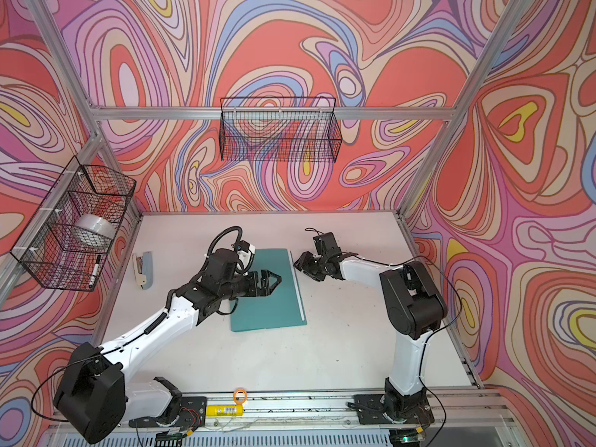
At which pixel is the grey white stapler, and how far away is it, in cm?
(143, 264), 102.5 cm
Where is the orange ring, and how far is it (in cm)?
(238, 390), 77.3 cm
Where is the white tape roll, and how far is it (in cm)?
(101, 225), 77.2 cm
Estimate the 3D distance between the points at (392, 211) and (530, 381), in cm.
76.5
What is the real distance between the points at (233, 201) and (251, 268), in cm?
59.8
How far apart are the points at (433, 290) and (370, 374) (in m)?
0.410
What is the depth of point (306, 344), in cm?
87.2
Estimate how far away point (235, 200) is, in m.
1.232
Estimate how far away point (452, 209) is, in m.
0.964
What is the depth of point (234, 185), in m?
1.166
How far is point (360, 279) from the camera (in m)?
0.688
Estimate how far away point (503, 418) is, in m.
0.742
